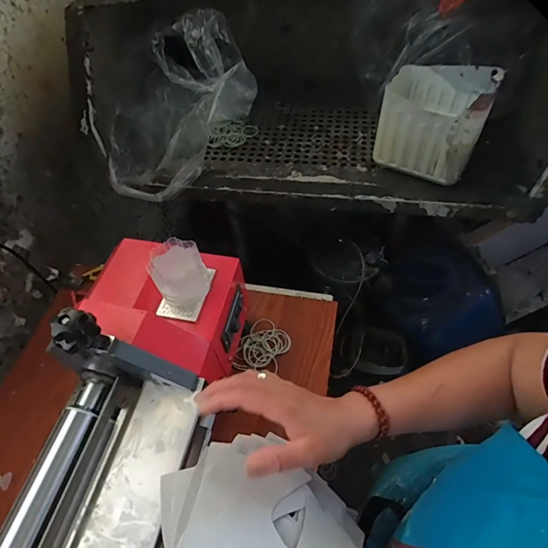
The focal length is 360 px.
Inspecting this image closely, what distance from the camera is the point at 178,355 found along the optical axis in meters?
0.474

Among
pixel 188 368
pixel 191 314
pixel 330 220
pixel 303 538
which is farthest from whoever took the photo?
pixel 330 220

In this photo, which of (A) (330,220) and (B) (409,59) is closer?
(B) (409,59)

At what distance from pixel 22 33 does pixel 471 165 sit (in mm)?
1142

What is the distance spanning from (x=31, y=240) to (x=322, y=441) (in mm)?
843

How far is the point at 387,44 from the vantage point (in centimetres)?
80.9

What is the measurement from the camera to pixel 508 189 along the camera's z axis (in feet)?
2.445

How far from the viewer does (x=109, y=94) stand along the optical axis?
0.777 m

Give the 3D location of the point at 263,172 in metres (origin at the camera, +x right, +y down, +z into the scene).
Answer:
(-0.026, -0.243, 0.864)

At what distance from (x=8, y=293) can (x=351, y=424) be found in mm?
829

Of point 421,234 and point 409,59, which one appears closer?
point 409,59

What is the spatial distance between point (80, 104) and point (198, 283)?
502 mm

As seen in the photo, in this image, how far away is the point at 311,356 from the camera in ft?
2.243

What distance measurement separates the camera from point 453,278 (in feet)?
3.695

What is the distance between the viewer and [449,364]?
37.8 cm

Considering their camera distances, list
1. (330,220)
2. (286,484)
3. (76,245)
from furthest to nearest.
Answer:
1. (330,220)
2. (76,245)
3. (286,484)

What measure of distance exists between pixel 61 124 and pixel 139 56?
0.257m

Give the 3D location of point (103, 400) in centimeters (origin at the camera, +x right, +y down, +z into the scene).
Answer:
(-20.8, 15.4, 44.1)

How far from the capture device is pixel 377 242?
4.053ft

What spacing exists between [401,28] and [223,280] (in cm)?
66.5

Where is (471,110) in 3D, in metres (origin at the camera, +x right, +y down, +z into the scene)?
(0.345, -0.285, 0.631)

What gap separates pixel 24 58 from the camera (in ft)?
2.596

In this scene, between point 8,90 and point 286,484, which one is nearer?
point 286,484
